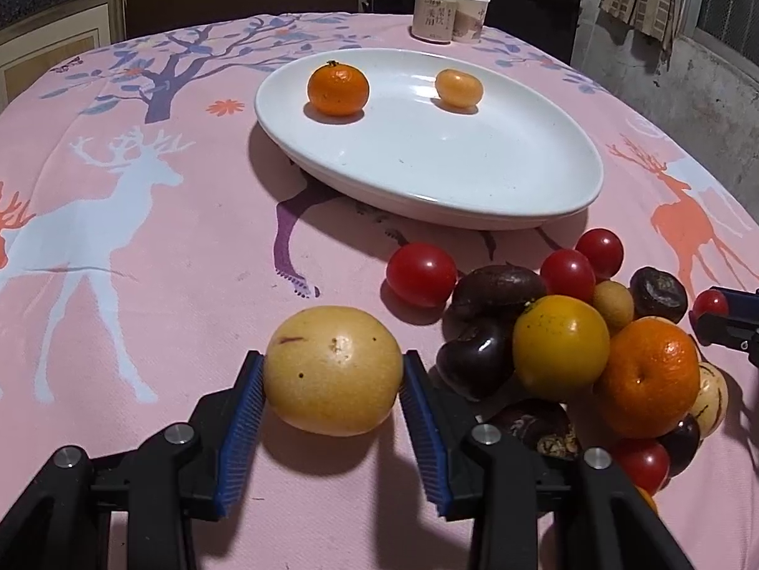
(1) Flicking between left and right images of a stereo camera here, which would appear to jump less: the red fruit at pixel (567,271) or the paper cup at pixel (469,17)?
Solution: The paper cup.
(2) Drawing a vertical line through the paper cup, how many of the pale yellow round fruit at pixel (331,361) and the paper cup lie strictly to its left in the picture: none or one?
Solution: One.
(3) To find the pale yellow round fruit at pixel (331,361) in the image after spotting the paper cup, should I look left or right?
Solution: Left.
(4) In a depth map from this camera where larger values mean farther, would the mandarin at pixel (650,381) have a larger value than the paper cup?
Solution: No.
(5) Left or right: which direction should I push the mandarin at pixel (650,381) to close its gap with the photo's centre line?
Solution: Left.
